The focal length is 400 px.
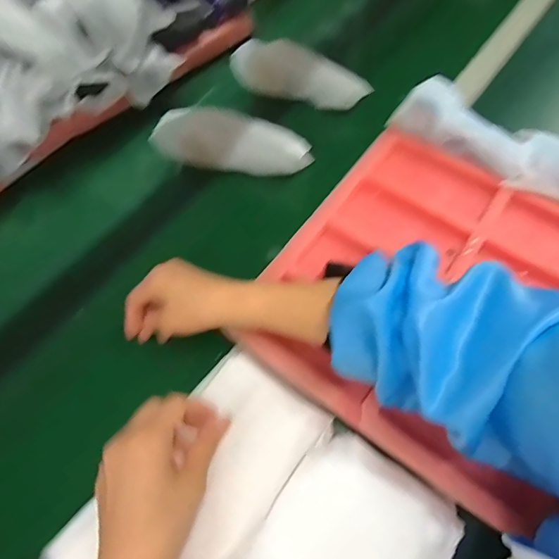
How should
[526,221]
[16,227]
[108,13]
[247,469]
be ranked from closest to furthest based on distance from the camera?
1. [247,469]
2. [526,221]
3. [108,13]
4. [16,227]

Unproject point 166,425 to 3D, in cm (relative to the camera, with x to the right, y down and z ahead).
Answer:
(-8.1, 10.5, 29.0)

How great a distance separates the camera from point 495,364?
0.917 ft

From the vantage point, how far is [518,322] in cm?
28.3

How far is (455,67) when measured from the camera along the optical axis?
26.63 inches

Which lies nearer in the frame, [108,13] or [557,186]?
[557,186]

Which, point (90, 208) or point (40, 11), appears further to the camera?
point (90, 208)

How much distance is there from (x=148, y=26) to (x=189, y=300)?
0.433 m

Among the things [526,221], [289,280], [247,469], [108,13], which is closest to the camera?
[247,469]

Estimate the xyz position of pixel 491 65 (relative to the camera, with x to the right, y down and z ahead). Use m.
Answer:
(0.439, -0.443, 0.833)

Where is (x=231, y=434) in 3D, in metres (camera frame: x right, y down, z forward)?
(-0.042, 0.136, 0.353)

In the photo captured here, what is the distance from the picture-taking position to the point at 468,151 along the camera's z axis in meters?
0.485

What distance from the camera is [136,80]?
1.899 feet

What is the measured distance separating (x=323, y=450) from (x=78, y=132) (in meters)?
0.524

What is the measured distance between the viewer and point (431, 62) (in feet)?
2.303

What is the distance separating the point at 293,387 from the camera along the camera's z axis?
1.284ft

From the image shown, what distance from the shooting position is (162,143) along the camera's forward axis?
53.0cm

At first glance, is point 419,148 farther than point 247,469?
Yes

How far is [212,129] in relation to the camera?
510 millimetres

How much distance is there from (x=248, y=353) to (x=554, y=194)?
390 millimetres

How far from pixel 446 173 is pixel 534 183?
0.096 metres

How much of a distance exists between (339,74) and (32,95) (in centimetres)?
40.2

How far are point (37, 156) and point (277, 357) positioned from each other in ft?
1.426
